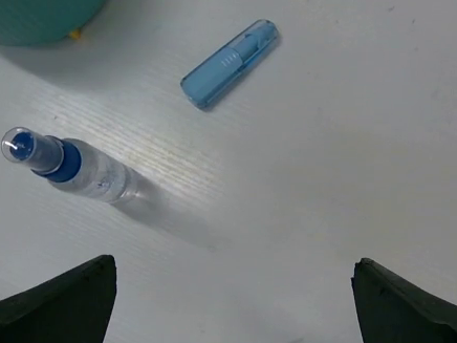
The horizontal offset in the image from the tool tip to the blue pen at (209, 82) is 2.5 centimeters to the left.
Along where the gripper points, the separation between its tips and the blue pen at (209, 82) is 18.8 centimeters.
